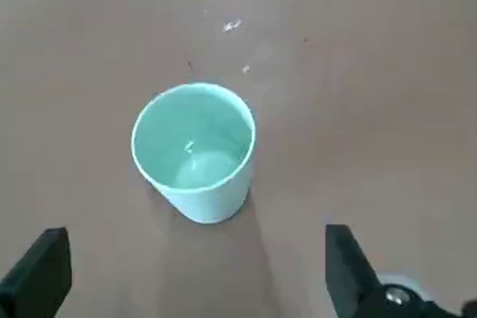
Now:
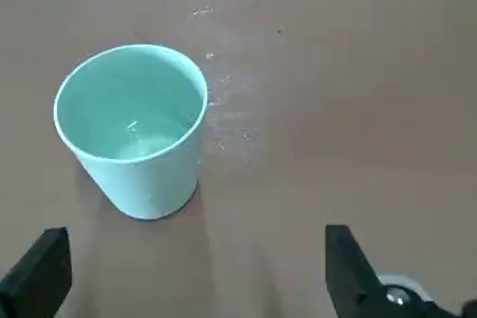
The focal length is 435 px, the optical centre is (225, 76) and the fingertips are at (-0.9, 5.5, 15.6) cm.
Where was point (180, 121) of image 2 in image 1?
[230, 139]
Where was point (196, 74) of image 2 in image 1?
[243, 108]
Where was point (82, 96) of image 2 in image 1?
[151, 131]
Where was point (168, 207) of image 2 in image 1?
[227, 213]
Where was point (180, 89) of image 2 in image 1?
[229, 116]
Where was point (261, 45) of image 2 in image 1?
[286, 55]
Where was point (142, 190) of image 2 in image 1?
[208, 206]
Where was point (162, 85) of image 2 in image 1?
[214, 113]
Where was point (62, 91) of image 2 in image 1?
[136, 131]
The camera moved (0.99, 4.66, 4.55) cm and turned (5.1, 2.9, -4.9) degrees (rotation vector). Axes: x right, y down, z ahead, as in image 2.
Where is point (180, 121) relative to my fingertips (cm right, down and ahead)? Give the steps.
Same point in image 1: (230, 139)
Lens distortion: small
Without the rotation = (230, 139) rotated by (-5.1, -2.9, 4.9) degrees = (201, 178)
Shift in y = 178 - 121 = 57 px
Pixels from centre = 178 - 76 = 102 px
Depth = (focal length · move down - pixels from centre · move ahead) / shift = (435 · 4.66 - 102 · 4.55) / 57 = (2027.1 - 464.1) / 57 = 1563 / 57 = 27.4 cm
Right of the camera = (x - centre x) · depth / focal length = (180 - 225) · 27.4 / 435 = -2.8 cm
Down from the camera = (y - centre y) · depth / focal length = (121 - 76) · 27.4 / 435 = 2.8 cm
From the fingertips = (right, down, depth) - fingertips = (-2.8, 2.8, 27.4) - (-0.9, 5.5, 15.6) = (-1.9, -2.7, 11.8) cm
Is that point where the fingertips would close? no
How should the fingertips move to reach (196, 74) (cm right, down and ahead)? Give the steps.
Same point in image 1: (243, 108)
Lens distortion: small
Without the rotation = (243, 108) rotated by (-5.1, -2.9, 4.9) degrees = (217, 148)
Shift in y = 148 - 74 = 74 px
Pixels from centre = 148 - 76 = 72 px
Depth = (focal length · move down - pixels from centre · move ahead) / shift = (435 · 4.66 - 72 · 4.55) / 74 = (2027.1 - 327.6) / 74 = 1699.5 / 74 = 23.0 cm
Right of the camera = (x - centre x) · depth / focal length = (196 - 225) · 23.0 / 435 = -1.5 cm
Down from the camera = (y - centre y) · depth / focal length = (74 - 76) · 23.0 / 435 = -0.1 cm
From the fingertips = (right, down, depth) - fingertips = (-1.5, -0.1, 23.0) - (-0.9, 5.5, 15.6) = (-0.6, -5.6, 7.4) cm
Is that point where the fingertips would close? no
